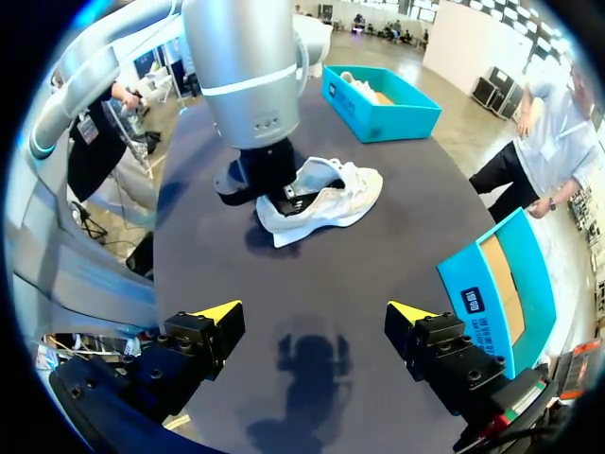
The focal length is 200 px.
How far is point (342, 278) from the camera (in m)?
0.381
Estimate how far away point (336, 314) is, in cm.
35.0
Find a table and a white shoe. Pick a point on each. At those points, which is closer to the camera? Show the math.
Table: pixel (397, 256), depth ≈ 40.3 cm
White shoe: pixel (331, 194), depth ≈ 34.1 cm
Depths: 34.1 < 40.3
Answer: white shoe
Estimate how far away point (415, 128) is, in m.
0.540
